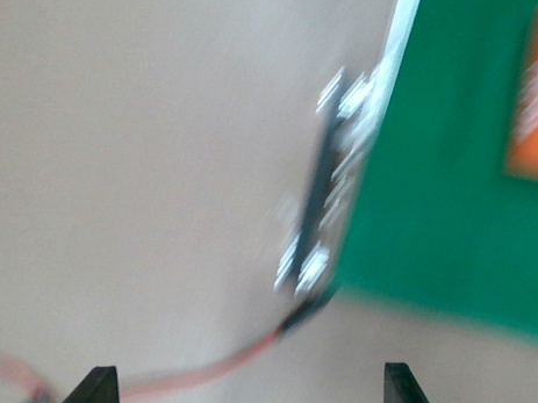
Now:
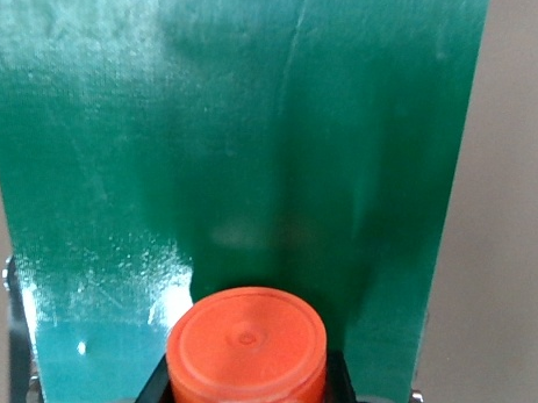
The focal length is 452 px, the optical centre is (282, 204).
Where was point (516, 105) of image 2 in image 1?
out of view
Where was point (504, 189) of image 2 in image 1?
out of view
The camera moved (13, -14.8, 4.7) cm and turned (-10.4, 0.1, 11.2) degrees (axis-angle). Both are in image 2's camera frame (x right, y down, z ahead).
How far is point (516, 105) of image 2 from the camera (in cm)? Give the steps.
Match in image 1: out of view, so can't triangulate
Depth ≈ 20.5 cm
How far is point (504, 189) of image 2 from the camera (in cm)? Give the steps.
Match in image 1: out of view, so can't triangulate
Depth ≈ 22.0 cm
